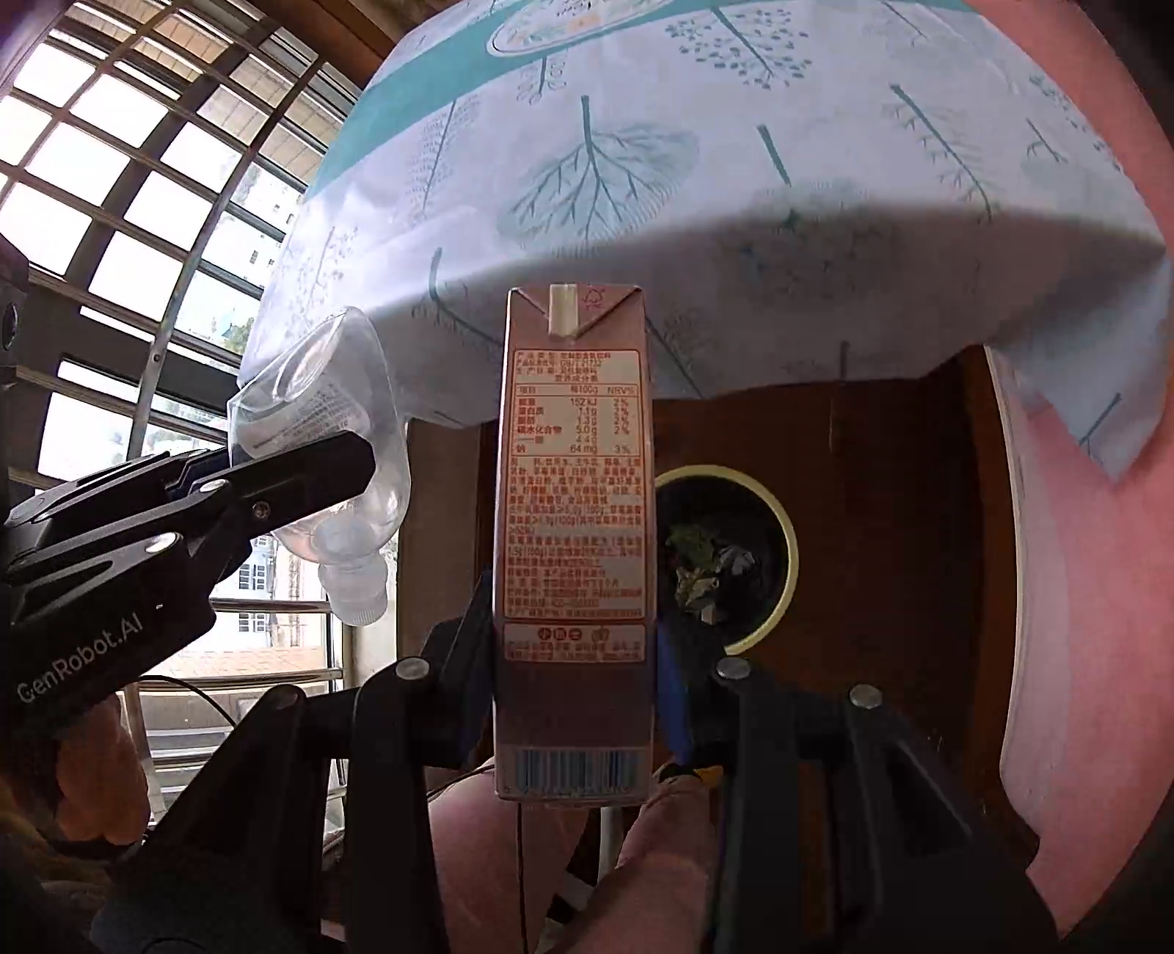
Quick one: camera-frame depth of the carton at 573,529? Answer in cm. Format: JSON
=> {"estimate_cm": 10.2}
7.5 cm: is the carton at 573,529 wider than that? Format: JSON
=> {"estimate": false}
